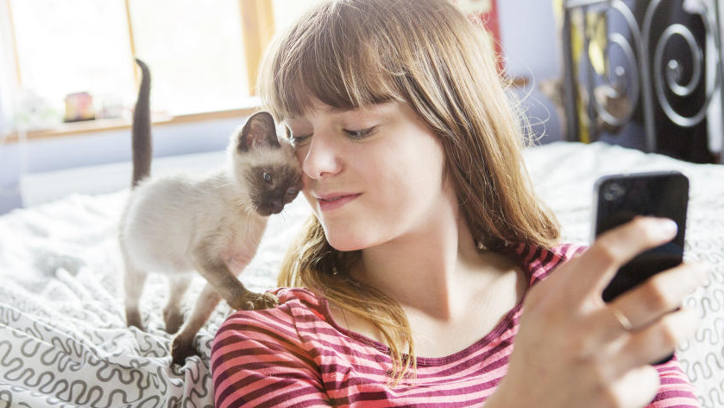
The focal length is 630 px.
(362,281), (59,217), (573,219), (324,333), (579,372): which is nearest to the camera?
(579,372)

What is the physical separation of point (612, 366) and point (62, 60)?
10.8 ft

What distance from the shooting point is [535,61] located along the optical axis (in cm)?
350

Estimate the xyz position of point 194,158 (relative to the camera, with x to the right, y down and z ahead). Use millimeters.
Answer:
(-775, -210, 2920)

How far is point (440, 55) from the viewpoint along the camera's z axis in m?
0.75

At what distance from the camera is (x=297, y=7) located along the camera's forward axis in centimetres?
334

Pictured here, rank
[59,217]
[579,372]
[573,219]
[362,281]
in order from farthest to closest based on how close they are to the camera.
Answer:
[59,217], [573,219], [362,281], [579,372]

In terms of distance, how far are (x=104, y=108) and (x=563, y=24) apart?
7.41 ft

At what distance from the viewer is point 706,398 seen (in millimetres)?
942

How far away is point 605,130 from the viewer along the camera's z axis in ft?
10.9

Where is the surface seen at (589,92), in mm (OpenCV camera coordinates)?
(1112, -545, 3098)

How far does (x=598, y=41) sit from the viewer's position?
321 cm

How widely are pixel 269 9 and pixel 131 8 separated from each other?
685 mm

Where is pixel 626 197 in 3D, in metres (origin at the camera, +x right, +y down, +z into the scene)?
(0.19, 0.00, 0.46)

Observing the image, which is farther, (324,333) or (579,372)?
(324,333)

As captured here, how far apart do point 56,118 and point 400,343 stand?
2.69 m

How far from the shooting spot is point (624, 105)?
3.14 m

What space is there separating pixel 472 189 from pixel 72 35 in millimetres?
2879

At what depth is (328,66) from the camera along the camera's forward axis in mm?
700

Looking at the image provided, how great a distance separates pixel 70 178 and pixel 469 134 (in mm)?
2480

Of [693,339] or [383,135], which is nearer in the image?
[383,135]

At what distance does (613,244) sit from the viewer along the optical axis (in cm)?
38

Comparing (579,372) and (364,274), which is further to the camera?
(364,274)
